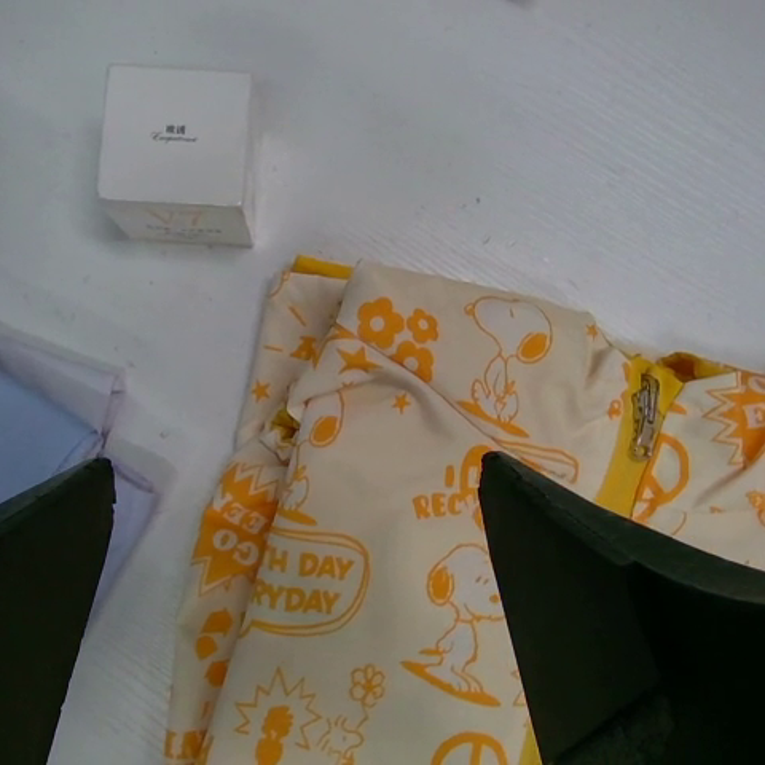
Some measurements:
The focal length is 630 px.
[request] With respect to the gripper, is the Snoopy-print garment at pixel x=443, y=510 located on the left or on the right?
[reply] right
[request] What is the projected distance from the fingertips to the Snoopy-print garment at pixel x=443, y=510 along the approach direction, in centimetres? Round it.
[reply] 3cm
